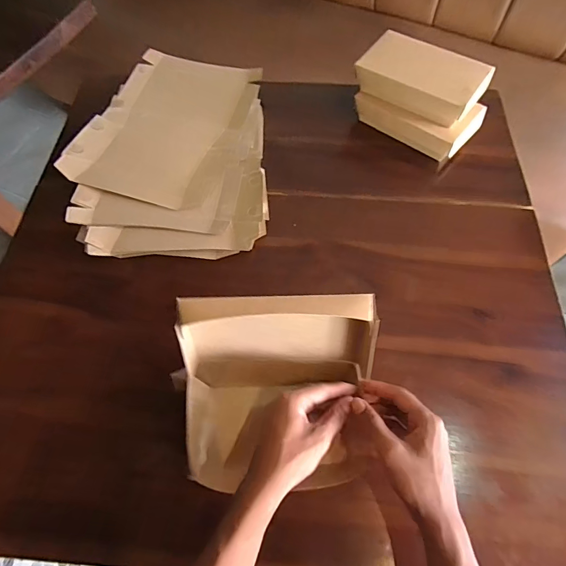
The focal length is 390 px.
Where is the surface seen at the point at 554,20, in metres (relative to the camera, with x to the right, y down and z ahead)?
(0.771, -0.746, 1.131)

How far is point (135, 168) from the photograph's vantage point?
0.680 m

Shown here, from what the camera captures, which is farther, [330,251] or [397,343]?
[330,251]

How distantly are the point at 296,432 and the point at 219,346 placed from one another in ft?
0.413

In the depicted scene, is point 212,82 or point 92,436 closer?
point 92,436

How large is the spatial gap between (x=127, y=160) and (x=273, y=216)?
290 mm

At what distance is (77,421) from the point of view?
48.2 centimetres

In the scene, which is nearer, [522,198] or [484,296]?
[484,296]

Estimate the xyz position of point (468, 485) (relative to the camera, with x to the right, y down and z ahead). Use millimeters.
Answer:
(212, 232, 446)

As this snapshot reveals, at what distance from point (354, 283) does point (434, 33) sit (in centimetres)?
115.2

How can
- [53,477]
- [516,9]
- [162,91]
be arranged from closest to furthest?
[53,477], [162,91], [516,9]

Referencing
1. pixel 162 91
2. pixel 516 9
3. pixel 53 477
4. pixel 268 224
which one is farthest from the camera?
pixel 516 9

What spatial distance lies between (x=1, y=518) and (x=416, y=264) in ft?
1.901

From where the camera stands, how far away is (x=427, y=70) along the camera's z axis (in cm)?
61.5

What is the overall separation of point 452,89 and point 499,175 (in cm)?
16.5

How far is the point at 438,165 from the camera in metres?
0.664

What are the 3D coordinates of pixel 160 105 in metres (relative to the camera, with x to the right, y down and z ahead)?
(-0.227, -0.327, 0.731)

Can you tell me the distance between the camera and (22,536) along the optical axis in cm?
43.2

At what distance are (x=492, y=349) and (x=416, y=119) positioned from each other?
0.376m

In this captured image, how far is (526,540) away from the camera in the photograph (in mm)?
417

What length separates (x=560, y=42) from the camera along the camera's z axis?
115.3 cm

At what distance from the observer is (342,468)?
0.425m

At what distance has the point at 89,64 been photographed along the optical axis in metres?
1.835
